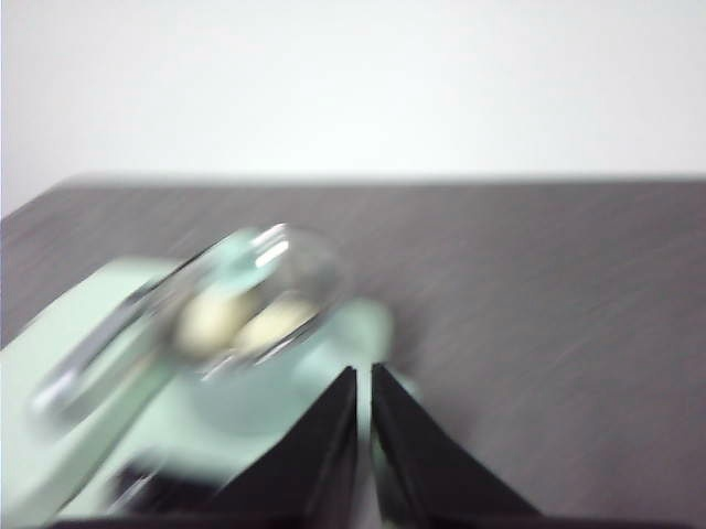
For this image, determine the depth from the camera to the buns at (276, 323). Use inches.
Its depth is about 15in.

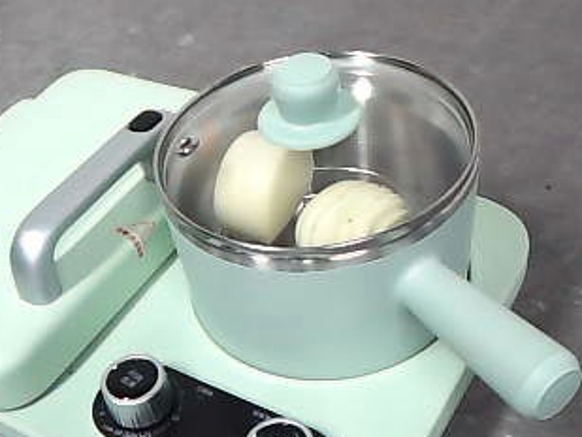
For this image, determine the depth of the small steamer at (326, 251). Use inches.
Its depth is about 14in.

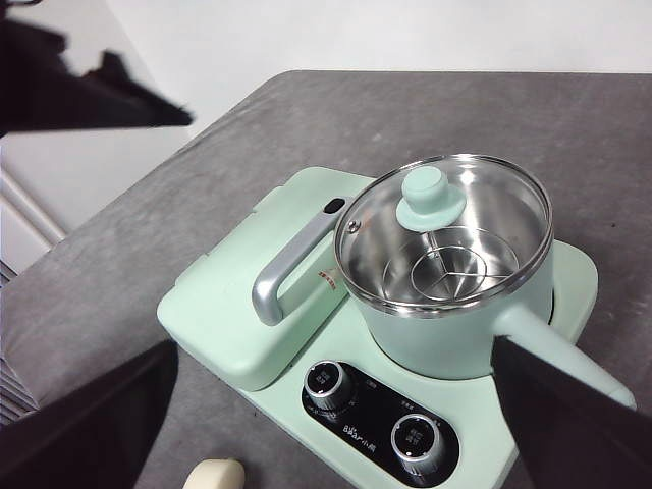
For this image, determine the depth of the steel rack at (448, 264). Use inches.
Its depth is about 14in.

